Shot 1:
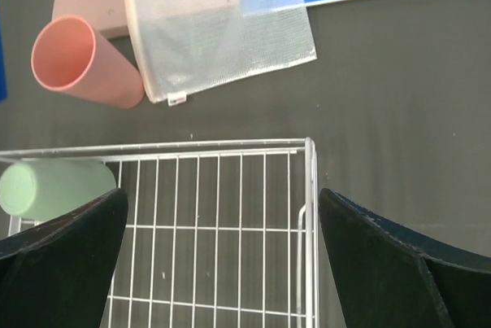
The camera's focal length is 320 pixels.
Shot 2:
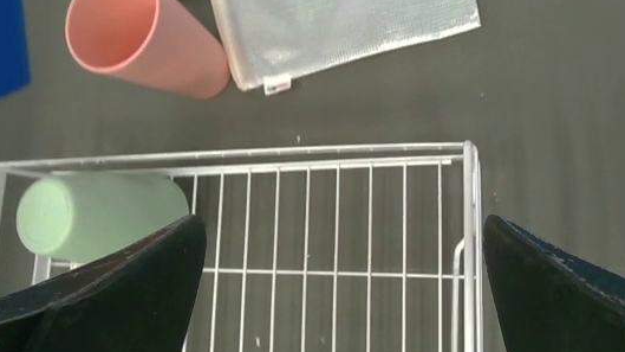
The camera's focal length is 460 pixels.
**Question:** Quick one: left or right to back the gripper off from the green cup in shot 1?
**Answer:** Right.

